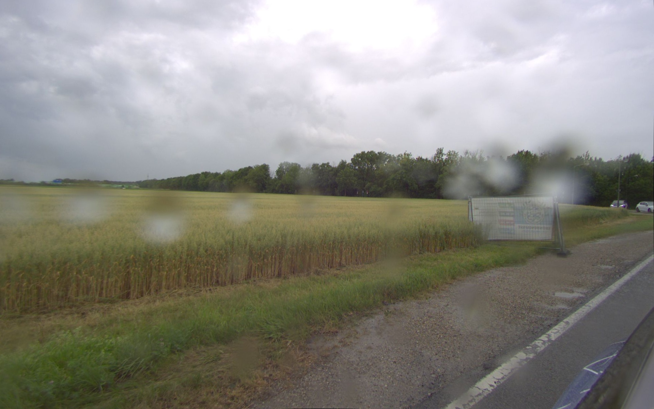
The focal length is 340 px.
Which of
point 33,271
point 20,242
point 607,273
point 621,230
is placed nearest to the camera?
point 33,271

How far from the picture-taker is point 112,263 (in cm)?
557

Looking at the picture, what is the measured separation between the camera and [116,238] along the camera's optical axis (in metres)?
6.01

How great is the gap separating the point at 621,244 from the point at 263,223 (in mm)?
13656

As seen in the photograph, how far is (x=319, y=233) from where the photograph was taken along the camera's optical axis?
8476 mm

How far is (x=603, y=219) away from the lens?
2668 cm

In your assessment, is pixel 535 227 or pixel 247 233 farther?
pixel 535 227

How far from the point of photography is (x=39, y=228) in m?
7.06

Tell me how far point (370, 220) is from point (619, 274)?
652 cm

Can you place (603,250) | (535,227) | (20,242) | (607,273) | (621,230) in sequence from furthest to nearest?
(621,230) > (535,227) > (603,250) > (607,273) > (20,242)

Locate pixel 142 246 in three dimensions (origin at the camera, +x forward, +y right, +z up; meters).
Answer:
(5.83, -3.11, -0.76)

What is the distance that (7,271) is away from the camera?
5155 millimetres

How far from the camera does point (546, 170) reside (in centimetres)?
7257

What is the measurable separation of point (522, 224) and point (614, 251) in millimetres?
3152

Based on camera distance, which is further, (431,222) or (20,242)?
(431,222)

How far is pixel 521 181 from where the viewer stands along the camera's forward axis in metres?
74.9

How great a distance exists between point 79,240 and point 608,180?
85.0 metres

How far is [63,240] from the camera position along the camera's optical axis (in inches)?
242

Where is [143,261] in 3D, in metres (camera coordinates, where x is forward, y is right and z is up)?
(6.33, -3.36, -1.10)

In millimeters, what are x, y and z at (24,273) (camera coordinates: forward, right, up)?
(4972, -4382, -1026)

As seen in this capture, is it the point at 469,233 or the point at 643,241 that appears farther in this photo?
the point at 643,241

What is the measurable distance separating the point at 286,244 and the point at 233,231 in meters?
1.27

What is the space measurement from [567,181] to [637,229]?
60.0 metres
